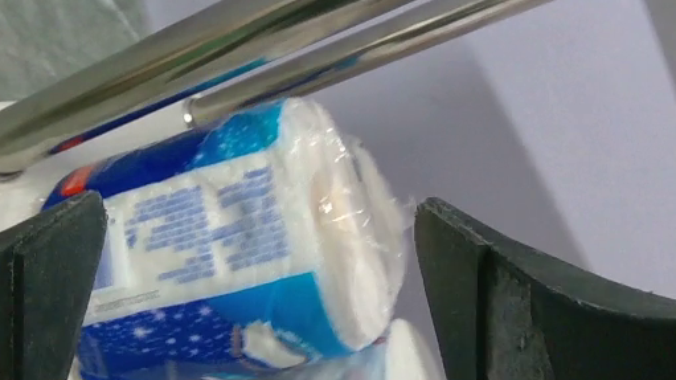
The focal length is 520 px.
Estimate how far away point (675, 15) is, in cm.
25.5
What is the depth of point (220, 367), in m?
0.18
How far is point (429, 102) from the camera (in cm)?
38.8
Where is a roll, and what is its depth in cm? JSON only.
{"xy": [254, 245], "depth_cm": 16.2}
